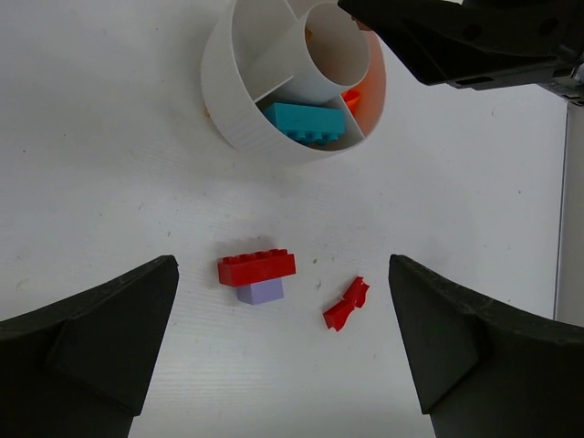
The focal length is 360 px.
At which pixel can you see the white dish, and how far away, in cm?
(228, 100), 26.3 cm

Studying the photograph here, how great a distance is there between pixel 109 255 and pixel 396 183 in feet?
1.096

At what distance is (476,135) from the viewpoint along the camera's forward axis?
55.5cm

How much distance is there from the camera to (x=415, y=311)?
11.8 centimetres

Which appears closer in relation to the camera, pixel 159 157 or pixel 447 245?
pixel 159 157

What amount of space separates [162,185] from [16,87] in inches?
4.68

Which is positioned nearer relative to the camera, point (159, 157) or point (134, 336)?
point (134, 336)

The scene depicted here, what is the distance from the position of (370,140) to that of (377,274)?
0.533ft

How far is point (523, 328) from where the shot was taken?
71mm

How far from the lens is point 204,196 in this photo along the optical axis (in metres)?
0.321

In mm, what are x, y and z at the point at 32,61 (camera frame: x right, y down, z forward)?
(-191, -118, 257)

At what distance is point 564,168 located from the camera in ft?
2.381

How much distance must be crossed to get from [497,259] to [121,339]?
0.603 m

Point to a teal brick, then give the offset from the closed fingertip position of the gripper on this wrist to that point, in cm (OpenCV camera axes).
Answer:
(306, 123), offset (1.5, -9.3, 12.2)

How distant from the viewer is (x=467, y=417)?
8.4 centimetres

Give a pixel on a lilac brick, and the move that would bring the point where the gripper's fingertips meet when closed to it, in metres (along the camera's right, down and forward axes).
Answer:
[262, 293], offset (-0.023, 0.045, 0.166)

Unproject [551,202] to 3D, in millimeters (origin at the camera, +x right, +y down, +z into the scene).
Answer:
(498, -43, 685)

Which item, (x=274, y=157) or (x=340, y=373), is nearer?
(x=274, y=157)

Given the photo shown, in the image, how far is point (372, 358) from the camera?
42.1cm

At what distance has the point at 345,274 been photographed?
40.4cm
